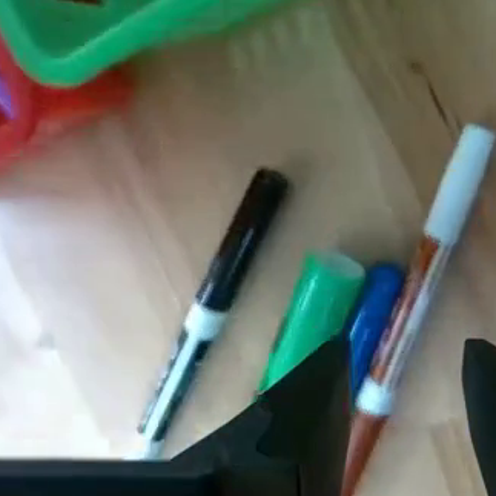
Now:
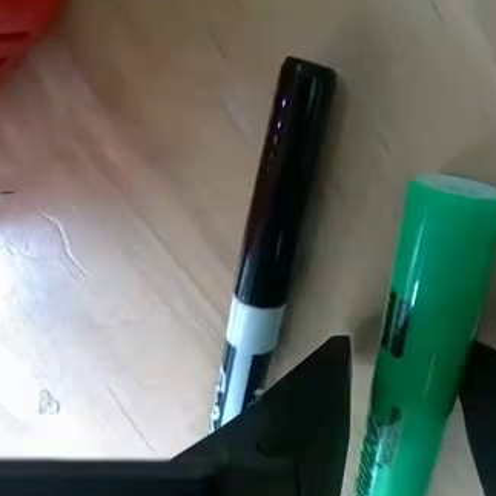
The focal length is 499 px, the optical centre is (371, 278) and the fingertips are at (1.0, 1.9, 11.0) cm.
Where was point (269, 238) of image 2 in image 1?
[226, 269]
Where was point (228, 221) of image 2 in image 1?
[202, 246]
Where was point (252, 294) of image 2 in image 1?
[208, 301]
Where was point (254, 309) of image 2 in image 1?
[207, 310]
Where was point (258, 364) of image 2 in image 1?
[201, 346]
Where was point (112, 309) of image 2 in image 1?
[110, 286]
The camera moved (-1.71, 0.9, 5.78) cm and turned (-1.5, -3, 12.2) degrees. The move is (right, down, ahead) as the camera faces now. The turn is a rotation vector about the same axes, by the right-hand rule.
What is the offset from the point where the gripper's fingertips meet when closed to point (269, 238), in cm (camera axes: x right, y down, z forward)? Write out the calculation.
In image 1: (226, 269)
Lens distortion: small
With the camera's turn undone = (226, 269) rotated by (1.5, 3, -12.2) degrees = (254, 284)
Shift in y = 284 - 238 = 46 px
Pixels from centre = 284 - 278 = 6 px
Depth = (focal length × move down - pixels from centre × move ahead) / shift = (499 × 0.9 - 6 × 5.78) / 46 = (449.1 - 34.68) / 46 = 414.42 / 46 = 9.0 cm
Right of the camera = (x - centre x) × depth / focal length = (269 - 371) × 9.0 / 499 = -1.8 cm
Down from the camera = (y - centre y) × depth / focal length = (238 - 278) × 9.0 / 499 = -0.7 cm
From the fingertips = (right, down, depth) - fingertips = (-1.8, -0.7, 9.0) - (1.0, 1.9, 11.0) = (-2.8, -2.6, -2.0) cm
If I closed now, would that point be between the fingertips? no
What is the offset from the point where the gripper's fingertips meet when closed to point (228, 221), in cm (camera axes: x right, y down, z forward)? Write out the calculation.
In image 1: (202, 246)
Lens distortion: small
With the camera's turn undone = (202, 246) rotated by (1.5, 3, -12.2) degrees = (226, 267)
Shift in y = 267 - 221 = 46 px
Pixels from centre = 267 - 278 = -11 px
Depth = (focal length × move down - pixels from centre × move ahead) / shift = (499 × 0.9 - (-11) × 5.78) / 46 = (449.1 - (-63.58)) / 46 = 512.68 / 46 = 11.1 cm
Right of the camera = (x - centre x) × depth / focal length = (228 - 371) × 11.1 / 499 = -3.2 cm
Down from the camera = (y - centre y) × depth / focal length = (221 - 278) × 11.1 / 499 = -1.3 cm
From the fingertips = (right, down, depth) - fingertips = (-3.2, -1.3, 11.1) - (1.0, 1.9, 11.0) = (-4.2, -3.2, 0.1) cm
If I closed now, would that point be between the fingertips? no
